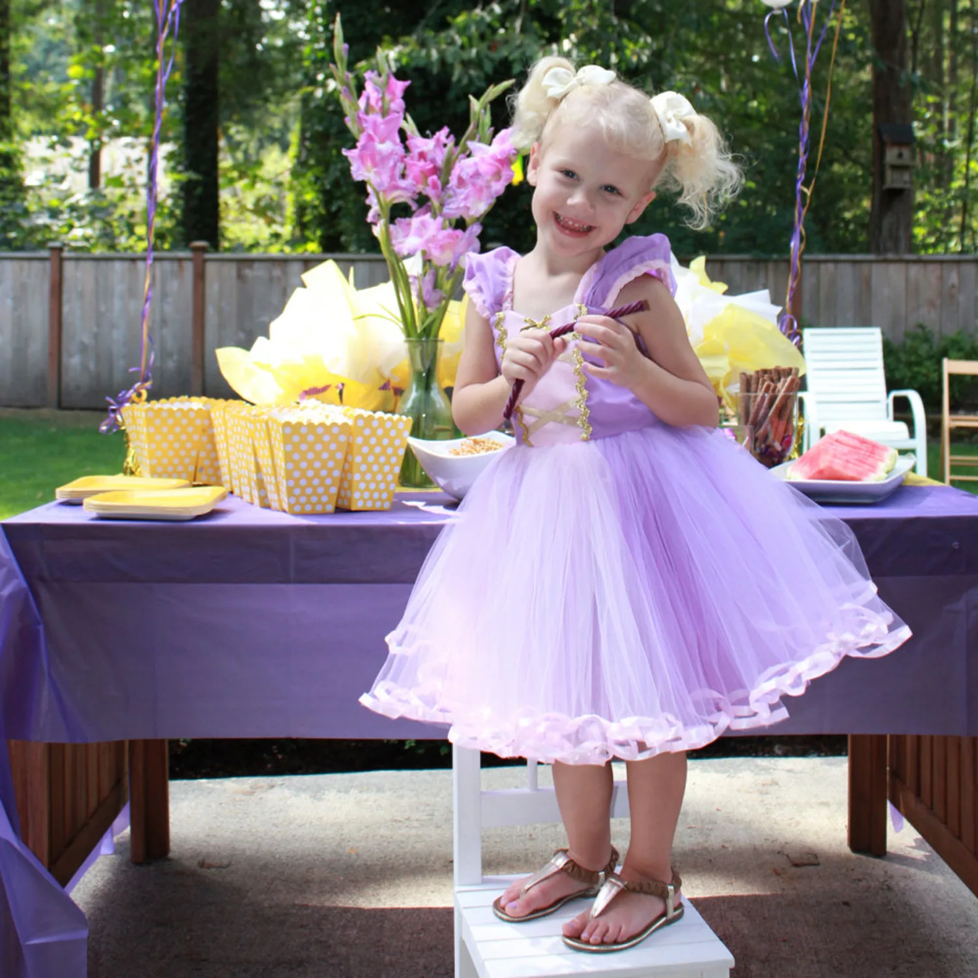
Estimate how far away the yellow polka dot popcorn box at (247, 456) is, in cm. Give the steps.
Edge pixels: (246, 406), (249, 503)
Physical size ≈ 16.6 cm
Size in pixels = √((249 - 246)² + (503 - 406)²) = 97 px
Focal length ≈ 1120 px
Depth = focal length · physical size / size in pixels = 1120 · 16.6 / 97 = 191.7 cm
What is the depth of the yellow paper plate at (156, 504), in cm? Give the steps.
Edge pixels: (82, 506), (225, 498)
Physical size ≈ 21.9 cm
Size in pixels = √((225 - 82)² + (506 - 498)²) = 143 px
Depth = focal length · physical size / size in pixels = 1120 · 21.9 / 143 = 171.5 cm
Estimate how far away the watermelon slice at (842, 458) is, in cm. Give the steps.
Edge pixels: (792, 462), (895, 463)
Physical size ≈ 17.6 cm
Size in pixels = √((895 - 792)² + (463 - 462)²) = 103 px
Depth = focal length · physical size / size in pixels = 1120 · 17.6 / 103 = 191.4 cm
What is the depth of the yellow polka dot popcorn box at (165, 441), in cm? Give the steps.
Edge pixels: (129, 442), (214, 442)
Physical size ≈ 15.9 cm
Size in pixels = 214 - 129 = 85 px
Depth = focal length · physical size / size in pixels = 1120 · 15.9 / 85 = 209.5 cm
